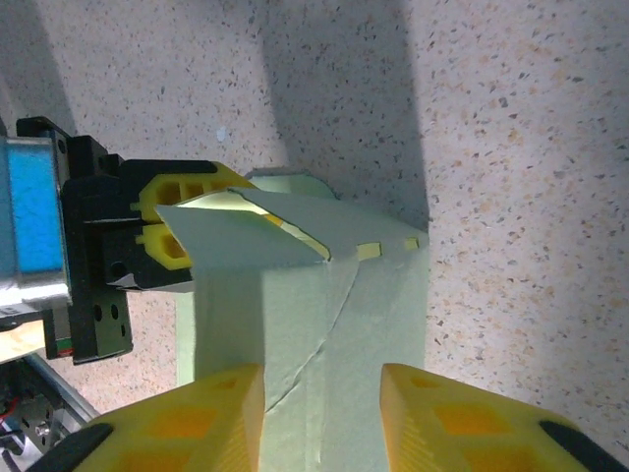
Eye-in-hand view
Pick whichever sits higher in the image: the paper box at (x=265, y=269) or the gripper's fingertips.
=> the paper box at (x=265, y=269)
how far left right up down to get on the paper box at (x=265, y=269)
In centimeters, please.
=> 1.4 cm left and 2.4 cm up
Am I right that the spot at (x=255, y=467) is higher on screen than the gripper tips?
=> no
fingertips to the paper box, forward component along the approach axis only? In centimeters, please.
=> 1.4 cm
